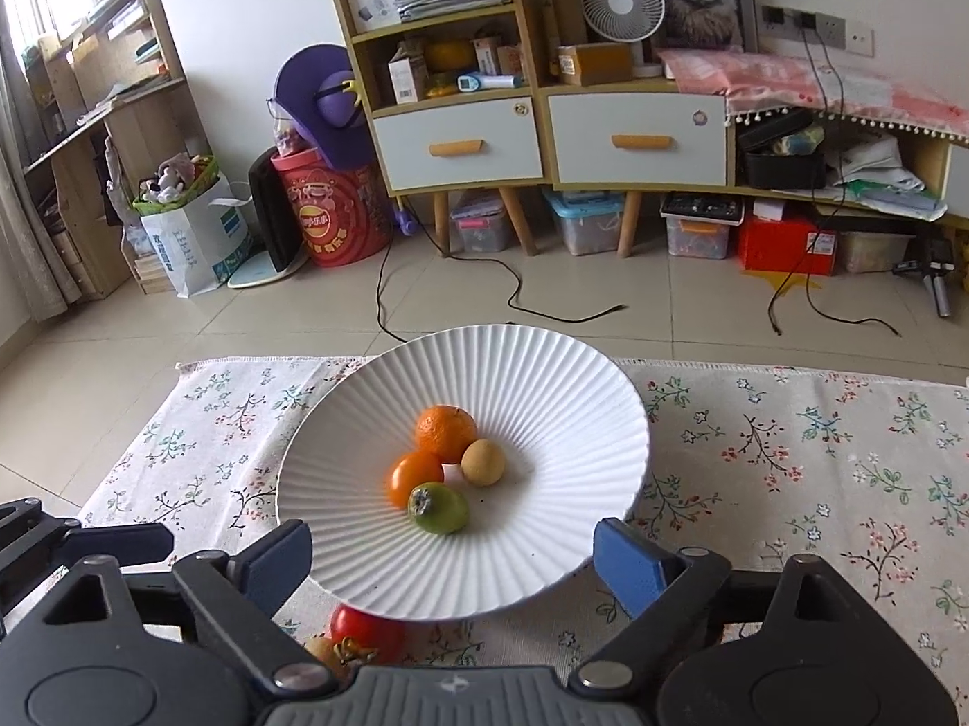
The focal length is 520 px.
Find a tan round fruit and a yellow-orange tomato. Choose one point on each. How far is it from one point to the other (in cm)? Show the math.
Tan round fruit: at (485, 461), depth ≈ 28.5 cm
Yellow-orange tomato: at (420, 468), depth ≈ 28.6 cm
Offset across the image ≈ 3.6 cm
Depth offset = 28.6 − 28.5 = 0.1 cm
Straight-line distance = √(offset across the image² + depth offset²) = √(3.6² + 0.1²) = 3.6 cm
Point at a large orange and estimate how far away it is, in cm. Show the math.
Location: (447, 430)
Opposite edges: (420, 416), (468, 445)
Size in the image = √((468 − 420)² + (445 − 416)²) = 56 px
Real size ≈ 3.3 cm
Depth = focal length × real size / size in the image = 520 × 3.3 / 56 = 30.6 cm
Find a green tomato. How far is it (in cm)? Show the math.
Location: (439, 509)
Opposite edges: (408, 508), (467, 508)
Size in the image = 467 − 408 = 59 px
Real size ≈ 3.1 cm
Depth = focal length × real size / size in the image = 520 × 3.1 / 59 = 27.3 cm
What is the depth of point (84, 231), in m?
1.631
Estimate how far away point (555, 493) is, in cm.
26.6
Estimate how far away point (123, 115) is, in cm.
120.5
